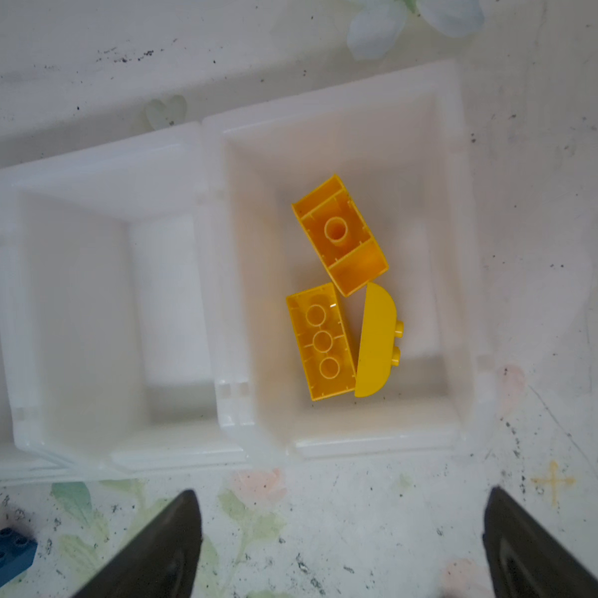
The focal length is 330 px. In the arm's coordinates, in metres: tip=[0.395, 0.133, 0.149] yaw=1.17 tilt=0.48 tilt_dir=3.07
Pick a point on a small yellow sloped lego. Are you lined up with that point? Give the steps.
Small yellow sloped lego: at (382, 327)
Where the gripper would land: (377, 389)
Gap right in the picture ≈ 0.005 m
Gap up in the picture ≈ 0.040 m
Picture right, in the arm's axes = (cos(yaw), sin(yaw)) = (cos(1.17), sin(1.17)) = (0.390, 0.921)
Picture up, in the arm's axes = (-sin(yaw), cos(yaw)) = (-0.921, 0.390)
Move = gap right × picture right + gap up × picture up = 0.005 × (0.390, 0.921) + 0.040 × (-0.921, 0.390) = (-0.035, 0.020) m
Target = tip + move = (0.395, 0.133) + (-0.035, 0.020) = (0.360, 0.153) m
Distance to move = √((-0.035)² + 0.020²) = 0.040 m
Lined up (within 0.02 m)? 0.040 ≥ 0.02, so no
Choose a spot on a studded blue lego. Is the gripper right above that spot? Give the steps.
Studded blue lego: at (0, 557)
Where the gripper would land: (377, 389)
Gap right in the picture ≈ -0.291 m
Gap up in the picture ≈ -0.131 m
Picture right, in the arm's axes = (cos(yaw), sin(yaw)) = (cos(1.17), sin(1.17)) = (0.390, 0.921)
Picture up, in the arm's axes = (-sin(yaw), cos(yaw)) = (-0.921, 0.390)
Move = gap right × picture right + gap up × picture up = -0.291 × (0.390, 0.921) + (-0.131) × (-0.921, 0.390) = (0.007, -0.319) m
Target = tip + move = (0.395, 0.133) + (0.007, -0.319) = (0.402, -0.186) m
Distance to move = √(0.007² + (-0.319)²) = 0.319 m
Lined up (within 0.02 m)? 0.319 ≥ 0.02, so no
